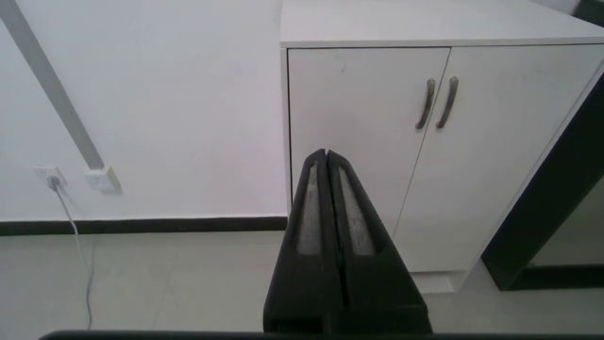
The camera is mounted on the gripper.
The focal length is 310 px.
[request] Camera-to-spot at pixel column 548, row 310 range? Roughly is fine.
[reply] 88 cm
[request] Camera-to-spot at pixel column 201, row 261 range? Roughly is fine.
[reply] 97 cm
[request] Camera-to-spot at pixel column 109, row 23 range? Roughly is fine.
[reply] 63 cm
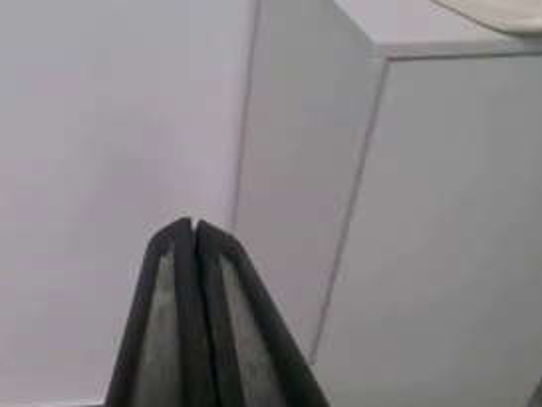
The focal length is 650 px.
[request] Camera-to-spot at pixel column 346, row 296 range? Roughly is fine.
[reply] 48 cm
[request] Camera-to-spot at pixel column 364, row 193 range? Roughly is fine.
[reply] 43 cm
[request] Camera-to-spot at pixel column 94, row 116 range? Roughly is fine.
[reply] 64 cm
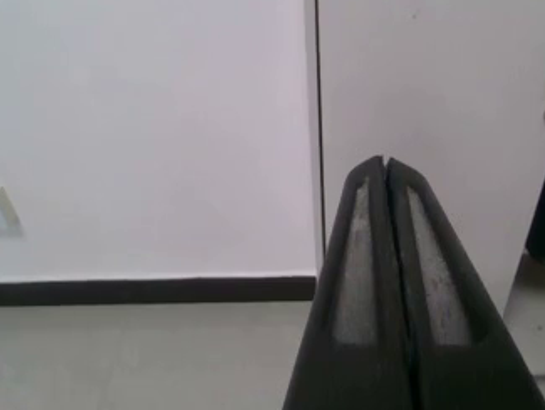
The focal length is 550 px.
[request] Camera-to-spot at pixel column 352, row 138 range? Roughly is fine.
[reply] 50 cm
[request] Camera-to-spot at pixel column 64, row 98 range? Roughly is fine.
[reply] 81 cm
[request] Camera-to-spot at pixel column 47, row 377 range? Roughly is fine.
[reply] 100 cm
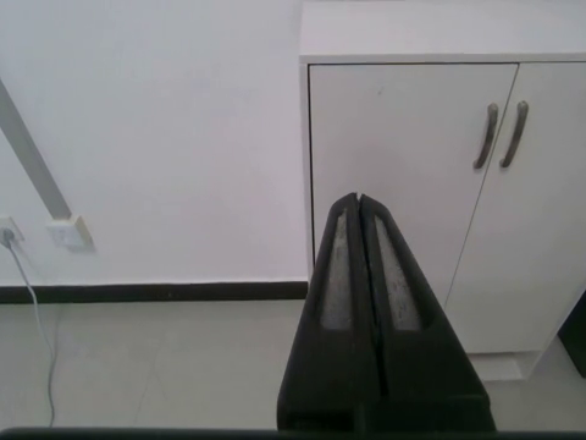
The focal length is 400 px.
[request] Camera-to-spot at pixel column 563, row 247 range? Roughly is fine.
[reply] 58 cm
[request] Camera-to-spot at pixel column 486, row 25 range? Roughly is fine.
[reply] 48 cm
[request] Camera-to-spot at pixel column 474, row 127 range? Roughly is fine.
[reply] 46 cm
